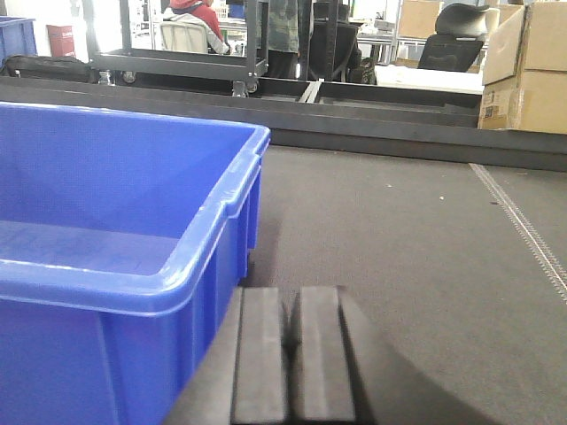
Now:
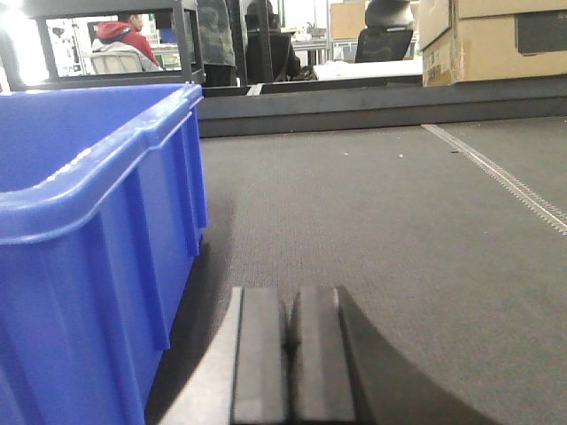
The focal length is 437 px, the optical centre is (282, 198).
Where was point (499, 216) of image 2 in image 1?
[519, 284]
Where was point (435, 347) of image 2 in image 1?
hidden
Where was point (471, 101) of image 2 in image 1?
[523, 148]
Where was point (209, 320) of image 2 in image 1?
hidden
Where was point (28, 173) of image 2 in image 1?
[114, 179]
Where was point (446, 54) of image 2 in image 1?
[506, 99]
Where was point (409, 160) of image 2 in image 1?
[448, 204]
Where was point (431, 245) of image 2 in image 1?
[449, 304]
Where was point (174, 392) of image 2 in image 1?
hidden
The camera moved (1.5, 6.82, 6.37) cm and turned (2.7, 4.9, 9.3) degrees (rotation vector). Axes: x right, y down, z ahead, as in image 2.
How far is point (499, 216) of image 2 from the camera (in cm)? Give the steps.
Same point in image 1: (519, 284)
Lens distortion: small
Without the rotation = (519, 284) rotated by (-2.7, -4.9, -9.3) degrees = (486, 266)
Shift in y = 266 - 216 = 50 px
Pixels from centre = 266 - 198 = 68 px
Depth = (focal length * move down - pixels from centre * move ahead) / shift = (437 * 6.82 - 68 * 6.37) / 50 = (2980.34 - 433.16) / 50 = 2547.18 / 50 = 50.9 cm
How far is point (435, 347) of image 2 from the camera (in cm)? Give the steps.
Same point in image 1: hidden, so can't triangulate
Estimated depth ≈ 31.9 cm
